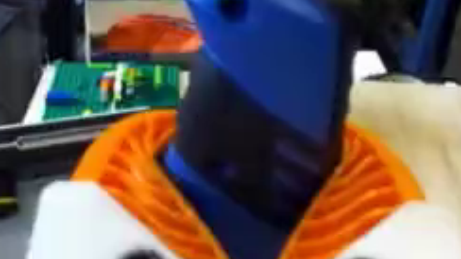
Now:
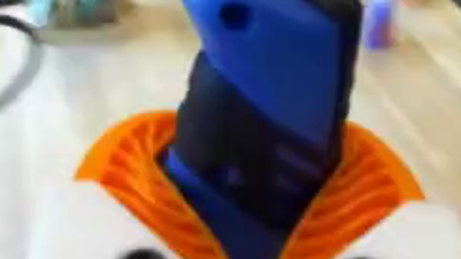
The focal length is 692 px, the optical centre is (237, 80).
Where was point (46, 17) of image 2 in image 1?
hidden
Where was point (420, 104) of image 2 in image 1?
out of view
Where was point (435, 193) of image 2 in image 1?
out of view
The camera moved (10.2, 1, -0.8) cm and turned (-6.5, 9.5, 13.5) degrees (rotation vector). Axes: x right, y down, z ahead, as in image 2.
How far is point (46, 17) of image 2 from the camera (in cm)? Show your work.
Match in image 1: hidden, so can't triangulate
Estimated depth ≈ 84.6 cm
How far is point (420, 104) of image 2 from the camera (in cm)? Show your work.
Match in image 1: out of view, so can't triangulate
Estimated depth ≈ 72.6 cm
